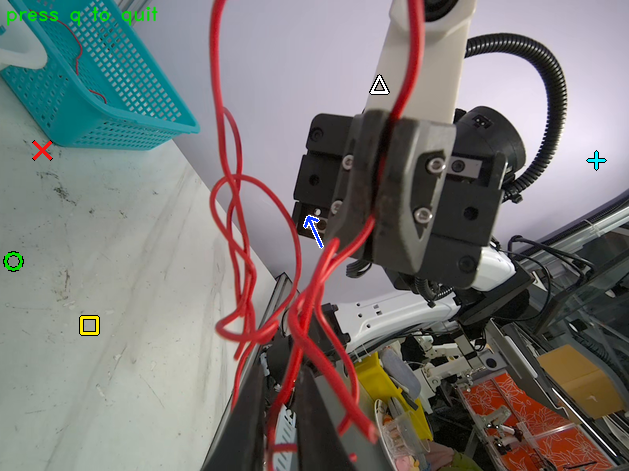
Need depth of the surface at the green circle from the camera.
21.2 centimetres
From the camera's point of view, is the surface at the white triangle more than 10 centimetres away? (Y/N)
Y
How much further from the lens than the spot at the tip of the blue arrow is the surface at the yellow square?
7.8 centimetres
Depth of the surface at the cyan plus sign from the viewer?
64.8 centimetres
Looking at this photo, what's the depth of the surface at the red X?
29.2 centimetres
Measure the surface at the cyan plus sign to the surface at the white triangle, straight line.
76.2 centimetres
